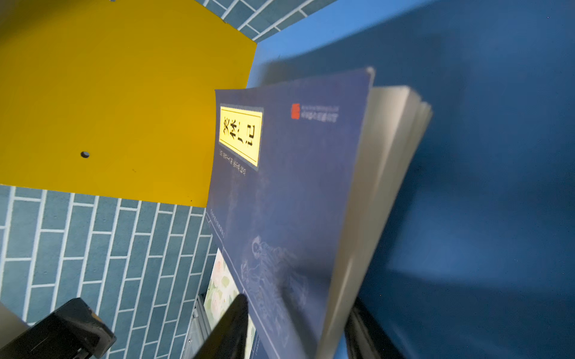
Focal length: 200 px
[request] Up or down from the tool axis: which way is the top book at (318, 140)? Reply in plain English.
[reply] You'd move up.
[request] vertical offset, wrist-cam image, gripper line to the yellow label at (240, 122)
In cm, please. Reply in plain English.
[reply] Roughly 5.8 cm up.
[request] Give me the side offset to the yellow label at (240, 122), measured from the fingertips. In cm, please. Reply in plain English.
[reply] About 3.9 cm to the left, I think.
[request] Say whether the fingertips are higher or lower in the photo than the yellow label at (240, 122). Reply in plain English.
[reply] In the photo, the fingertips appear lower than the yellow label at (240, 122).
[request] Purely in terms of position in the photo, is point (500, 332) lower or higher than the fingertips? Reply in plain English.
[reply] Point (500, 332) is lower in the photo.
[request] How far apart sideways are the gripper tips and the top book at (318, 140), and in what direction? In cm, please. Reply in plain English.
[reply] It's 1.2 cm to the right.
